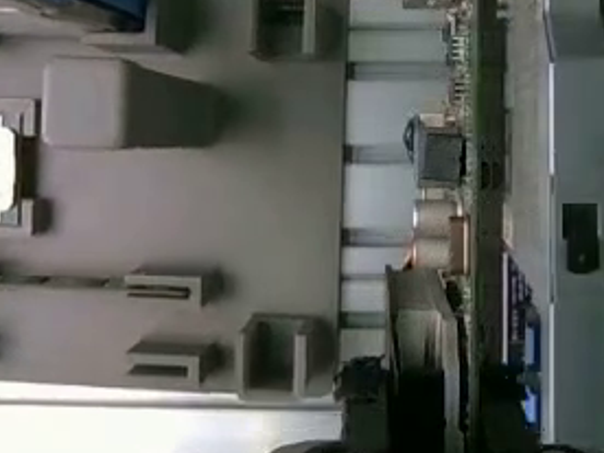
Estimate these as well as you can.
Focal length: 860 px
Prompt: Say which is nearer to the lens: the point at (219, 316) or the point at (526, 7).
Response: The point at (526, 7).

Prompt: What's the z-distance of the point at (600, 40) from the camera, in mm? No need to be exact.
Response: 231 mm.

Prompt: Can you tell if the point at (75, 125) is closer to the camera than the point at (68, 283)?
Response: Yep.

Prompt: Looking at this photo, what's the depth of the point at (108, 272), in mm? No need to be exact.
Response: 425 mm.

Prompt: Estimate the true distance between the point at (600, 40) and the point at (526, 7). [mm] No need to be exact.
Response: 36 mm.

